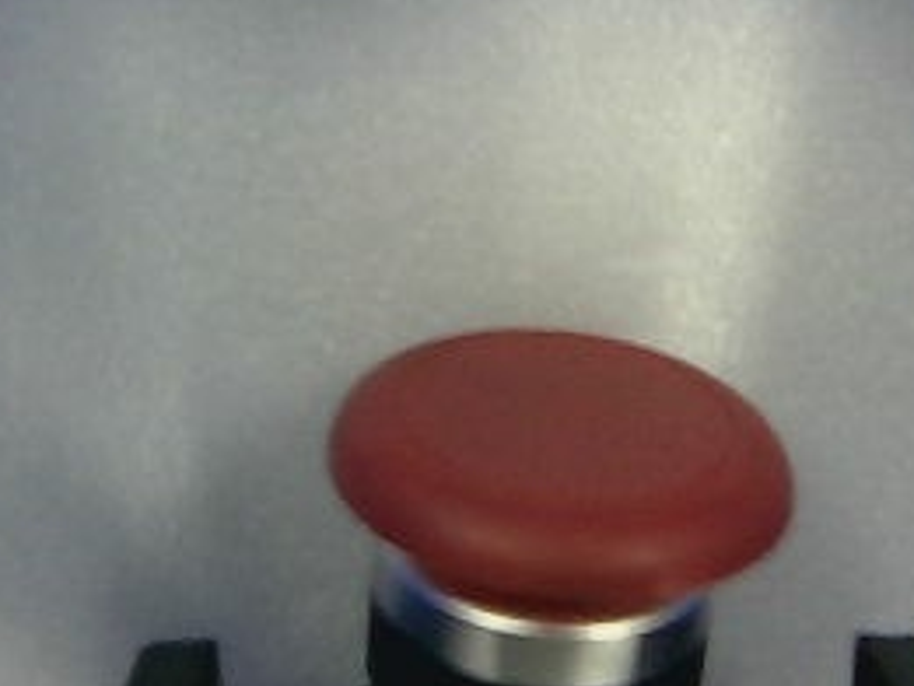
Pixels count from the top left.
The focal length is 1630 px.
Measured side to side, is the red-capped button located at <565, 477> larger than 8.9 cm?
no

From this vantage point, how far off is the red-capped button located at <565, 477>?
13 cm

